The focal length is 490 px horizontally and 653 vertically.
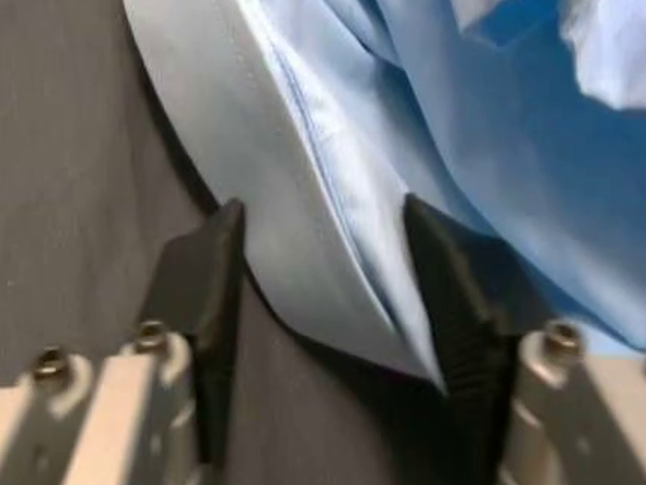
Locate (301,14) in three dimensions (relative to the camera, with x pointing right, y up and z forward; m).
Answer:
(-0.006, 0.048, 0.138)

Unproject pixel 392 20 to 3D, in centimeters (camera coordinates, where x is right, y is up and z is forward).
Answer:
(1.8, 4.5, 13.3)

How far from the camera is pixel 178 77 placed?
13.4 cm

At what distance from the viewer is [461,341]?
0.338 ft

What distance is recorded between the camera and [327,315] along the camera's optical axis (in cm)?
12.9

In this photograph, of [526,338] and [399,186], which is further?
[399,186]

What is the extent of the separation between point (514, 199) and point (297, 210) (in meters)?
0.055

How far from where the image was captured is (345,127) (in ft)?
0.405

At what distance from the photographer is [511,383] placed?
9.3 cm

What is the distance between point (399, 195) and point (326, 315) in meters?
0.030

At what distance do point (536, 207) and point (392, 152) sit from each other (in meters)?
0.038

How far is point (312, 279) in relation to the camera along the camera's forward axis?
0.127 metres

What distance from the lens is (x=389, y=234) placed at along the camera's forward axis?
12.1 cm

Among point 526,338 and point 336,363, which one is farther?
point 336,363

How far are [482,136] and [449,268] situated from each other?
35 mm

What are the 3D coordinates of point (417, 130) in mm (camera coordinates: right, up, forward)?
(26, 24, 141)

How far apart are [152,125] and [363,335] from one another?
0.275 feet

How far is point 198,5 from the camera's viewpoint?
12.6cm

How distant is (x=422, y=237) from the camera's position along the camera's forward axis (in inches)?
4.59

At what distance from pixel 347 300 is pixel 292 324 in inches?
0.95
